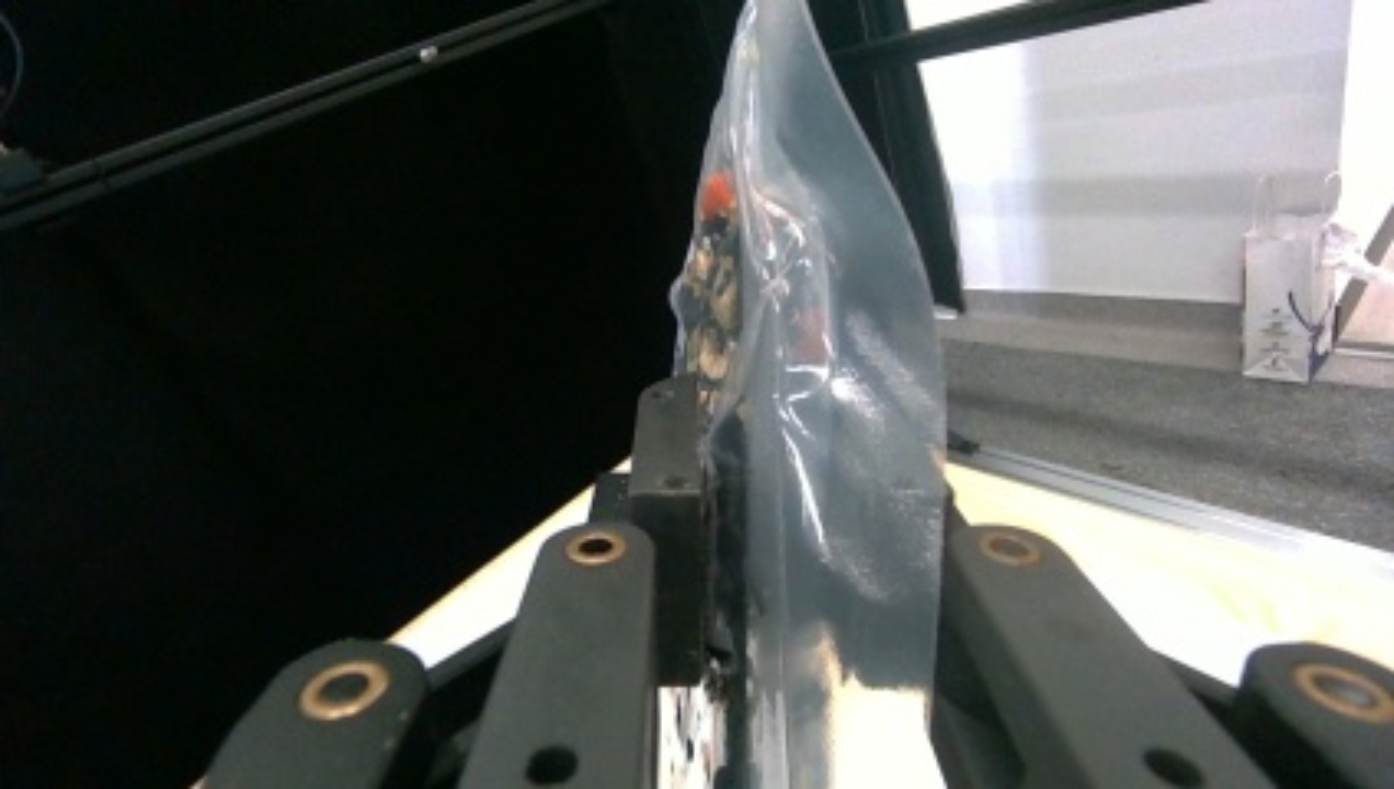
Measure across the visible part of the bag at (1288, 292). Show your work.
Real span ~ 29.4 cm
Opposite edges: (1288, 215), (1288, 379)
Apparent span = 379 - 215 = 164 px
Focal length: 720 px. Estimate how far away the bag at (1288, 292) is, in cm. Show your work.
Depth = focal length * real span / apparent span = 720 * 29.4 / 164 = 129.1 cm
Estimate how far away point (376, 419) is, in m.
1.17
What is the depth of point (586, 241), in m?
1.33
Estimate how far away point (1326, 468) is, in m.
1.08
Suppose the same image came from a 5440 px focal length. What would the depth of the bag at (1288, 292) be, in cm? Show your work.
Depth = focal length * real span / apparent span = 5440 * 29.4 / 164 = 975.2 cm
